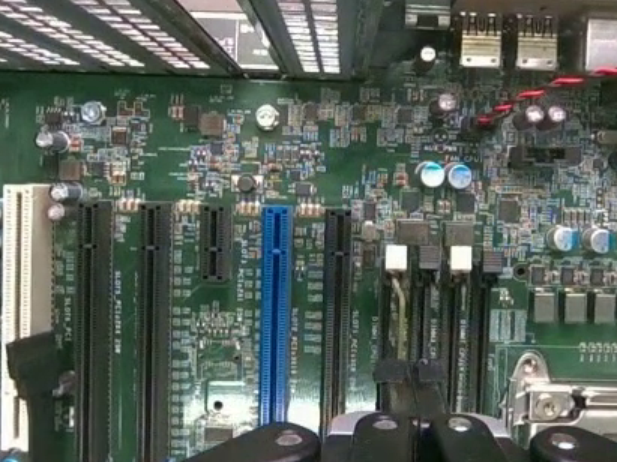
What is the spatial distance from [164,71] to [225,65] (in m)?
0.024

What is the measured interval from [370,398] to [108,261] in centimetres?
10.1

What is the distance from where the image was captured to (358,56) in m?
0.162

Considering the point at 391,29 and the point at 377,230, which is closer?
the point at 391,29

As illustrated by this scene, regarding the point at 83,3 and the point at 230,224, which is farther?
the point at 230,224

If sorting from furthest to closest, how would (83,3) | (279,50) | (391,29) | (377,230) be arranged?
(377,230)
(391,29)
(279,50)
(83,3)

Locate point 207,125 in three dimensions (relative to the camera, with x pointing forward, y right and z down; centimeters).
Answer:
(20.1, -3.4, -3.6)

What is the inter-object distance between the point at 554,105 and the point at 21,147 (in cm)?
17.8

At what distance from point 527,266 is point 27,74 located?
182mm

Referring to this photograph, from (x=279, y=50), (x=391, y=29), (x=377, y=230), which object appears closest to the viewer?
(x=279, y=50)

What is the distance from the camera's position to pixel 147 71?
196mm

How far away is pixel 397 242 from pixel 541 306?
2.08 inches

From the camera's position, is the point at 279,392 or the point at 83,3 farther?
the point at 279,392

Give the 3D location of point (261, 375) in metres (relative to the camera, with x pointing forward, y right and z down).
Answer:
(0.203, -0.015, 0.048)

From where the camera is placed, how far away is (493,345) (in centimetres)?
20.2

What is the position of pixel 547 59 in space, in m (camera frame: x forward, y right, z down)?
(0.178, 0.075, -0.054)

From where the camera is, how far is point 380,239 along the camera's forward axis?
202 mm

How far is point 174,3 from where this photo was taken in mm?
118

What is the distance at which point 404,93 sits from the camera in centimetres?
19.7

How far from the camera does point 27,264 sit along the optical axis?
19.6 centimetres

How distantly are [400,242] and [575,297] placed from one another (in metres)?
0.062

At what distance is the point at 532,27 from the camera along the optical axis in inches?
6.92

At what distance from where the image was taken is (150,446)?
0.210 metres
